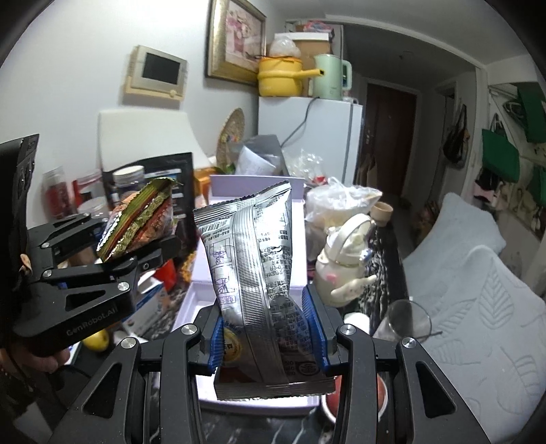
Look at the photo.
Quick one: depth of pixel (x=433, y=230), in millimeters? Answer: 699
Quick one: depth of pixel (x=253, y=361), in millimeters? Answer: 85
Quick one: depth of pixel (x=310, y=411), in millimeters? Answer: 223
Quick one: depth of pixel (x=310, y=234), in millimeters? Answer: 496
